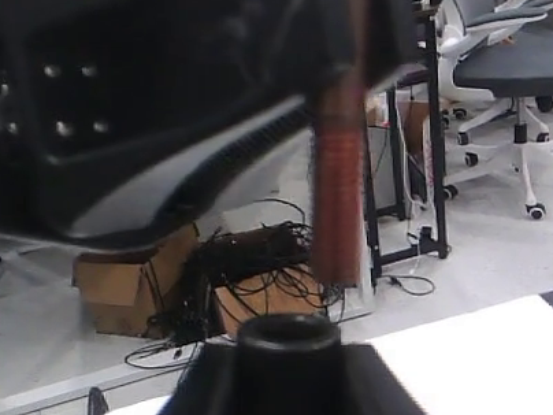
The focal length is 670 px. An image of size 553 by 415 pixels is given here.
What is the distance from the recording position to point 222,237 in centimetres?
226.9

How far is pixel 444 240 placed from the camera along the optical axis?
7.586 ft

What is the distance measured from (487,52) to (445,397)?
230.3cm

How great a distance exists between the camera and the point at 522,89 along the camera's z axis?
236.7 cm

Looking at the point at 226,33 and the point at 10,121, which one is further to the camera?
the point at 10,121

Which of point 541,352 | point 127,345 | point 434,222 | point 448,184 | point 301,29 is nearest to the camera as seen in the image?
point 301,29

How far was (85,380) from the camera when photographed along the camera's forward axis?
2028mm

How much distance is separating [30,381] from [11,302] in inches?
22.27

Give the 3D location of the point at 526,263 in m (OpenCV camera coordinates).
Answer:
(0.817, 0.184, 2.189)

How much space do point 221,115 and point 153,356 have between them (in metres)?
2.062

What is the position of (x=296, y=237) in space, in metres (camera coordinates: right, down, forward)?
(0.066, 0.100, 2.229)

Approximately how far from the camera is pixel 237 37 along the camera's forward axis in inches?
4.12

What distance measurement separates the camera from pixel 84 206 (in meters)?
0.126

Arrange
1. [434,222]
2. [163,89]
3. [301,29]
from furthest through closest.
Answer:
1. [434,222]
2. [163,89]
3. [301,29]

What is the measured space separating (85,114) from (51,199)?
1.7cm

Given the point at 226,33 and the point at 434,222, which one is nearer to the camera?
the point at 226,33

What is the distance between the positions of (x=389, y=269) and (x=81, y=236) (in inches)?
87.19

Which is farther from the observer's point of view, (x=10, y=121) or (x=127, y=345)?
(x=127, y=345)

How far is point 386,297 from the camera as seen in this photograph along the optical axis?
7.056ft

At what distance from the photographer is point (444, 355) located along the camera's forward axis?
72.0 centimetres

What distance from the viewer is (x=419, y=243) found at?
2381 millimetres

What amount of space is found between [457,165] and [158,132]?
291.9 centimetres

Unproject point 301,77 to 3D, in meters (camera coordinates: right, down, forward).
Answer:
(0.004, -0.019, 0.098)
